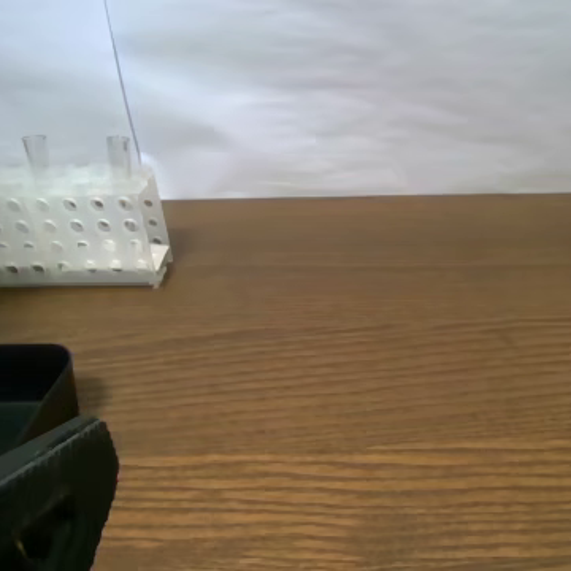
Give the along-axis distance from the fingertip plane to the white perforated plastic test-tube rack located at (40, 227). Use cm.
32.5
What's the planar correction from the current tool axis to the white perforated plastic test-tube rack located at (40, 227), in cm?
27.6 left, then 8.4 down
